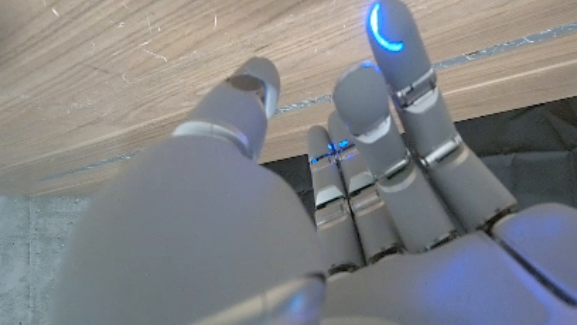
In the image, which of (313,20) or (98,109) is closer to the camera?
(313,20)

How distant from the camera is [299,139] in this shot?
22.68 inches

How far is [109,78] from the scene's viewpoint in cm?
32.8

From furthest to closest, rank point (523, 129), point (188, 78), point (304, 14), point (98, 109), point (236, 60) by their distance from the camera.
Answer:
point (523, 129) > point (98, 109) > point (188, 78) > point (236, 60) > point (304, 14)

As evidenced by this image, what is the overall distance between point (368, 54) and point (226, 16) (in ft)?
0.43

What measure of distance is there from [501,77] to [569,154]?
0.22m

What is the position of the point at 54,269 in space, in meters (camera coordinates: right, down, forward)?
(-0.606, 0.265, 0.957)

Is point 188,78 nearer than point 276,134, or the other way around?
point 188,78

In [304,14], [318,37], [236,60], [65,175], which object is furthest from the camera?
[65,175]

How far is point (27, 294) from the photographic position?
0.91 metres

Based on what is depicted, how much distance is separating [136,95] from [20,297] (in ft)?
2.66

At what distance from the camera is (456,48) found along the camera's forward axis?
0.29 meters

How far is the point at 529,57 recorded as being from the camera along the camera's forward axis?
311mm

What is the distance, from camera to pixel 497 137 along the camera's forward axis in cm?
49.4

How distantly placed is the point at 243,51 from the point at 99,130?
276 mm

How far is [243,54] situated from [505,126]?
1.494ft

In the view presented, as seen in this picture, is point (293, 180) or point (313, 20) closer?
point (313, 20)

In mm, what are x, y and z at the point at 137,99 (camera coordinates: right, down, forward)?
(-156, -61, 378)

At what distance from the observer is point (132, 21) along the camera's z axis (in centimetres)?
24.8

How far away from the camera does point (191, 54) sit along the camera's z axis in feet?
0.96

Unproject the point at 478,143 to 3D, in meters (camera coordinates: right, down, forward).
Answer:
(0.339, -0.032, 0.510)

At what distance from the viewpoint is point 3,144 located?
0.50 m

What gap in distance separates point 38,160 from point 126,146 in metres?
0.16
